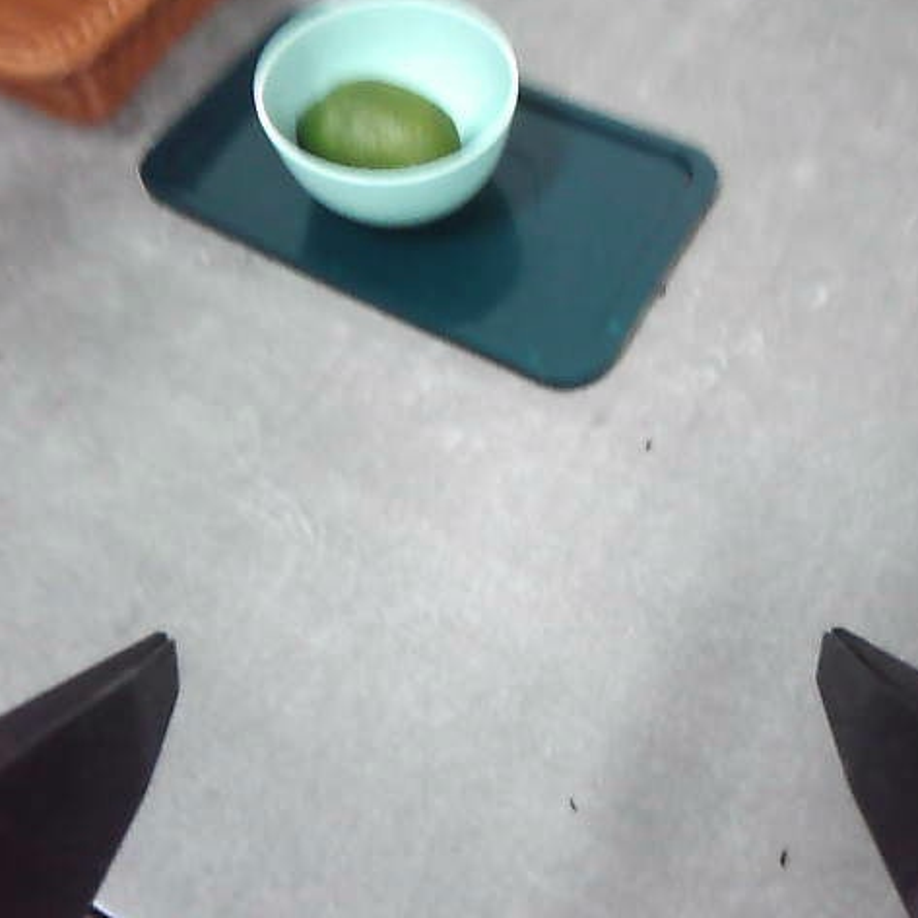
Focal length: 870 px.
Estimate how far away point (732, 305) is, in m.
0.417
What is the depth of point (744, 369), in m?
0.400
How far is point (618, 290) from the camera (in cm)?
41.7
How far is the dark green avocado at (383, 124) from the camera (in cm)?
40.7
